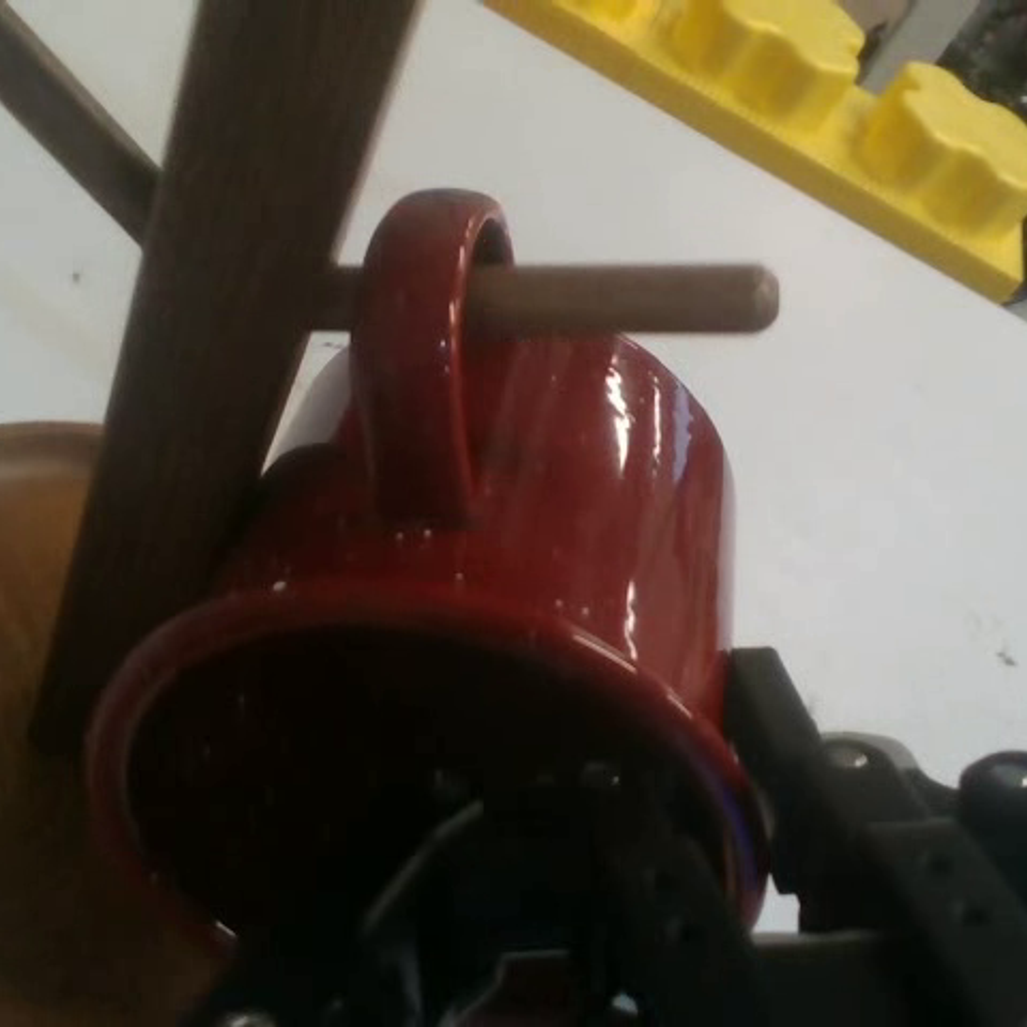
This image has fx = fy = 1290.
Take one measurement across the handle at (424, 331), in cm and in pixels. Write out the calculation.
True size ≈ 3.9 cm
Endpoints: (395, 520), (446, 190)
Size in the image = √((446 − 395)² + (520 − 190)²) = 334 px
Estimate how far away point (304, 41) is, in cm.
14.0
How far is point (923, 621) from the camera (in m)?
0.427
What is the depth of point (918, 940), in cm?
10.5
